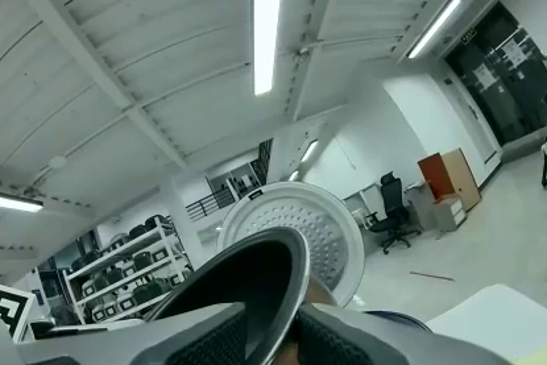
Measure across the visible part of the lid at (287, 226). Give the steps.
Physical span: about 25.9 cm
Edge pixels: (235, 203), (364, 262)
Span in pixels = sqrt((364 - 235)^2 + (262 - 203)^2) = 142 px
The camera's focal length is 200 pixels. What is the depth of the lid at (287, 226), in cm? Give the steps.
Distance from the camera = focal length * physical span / span in pixels = 200 * 25.9 / 142 = 36.5 cm
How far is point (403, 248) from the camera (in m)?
2.521
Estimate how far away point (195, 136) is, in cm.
280.7
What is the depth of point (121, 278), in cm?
247.1
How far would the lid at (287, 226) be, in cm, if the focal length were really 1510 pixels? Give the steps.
Distance from the camera = focal length * physical span / span in pixels = 1510 * 25.9 / 142 = 275.4 cm
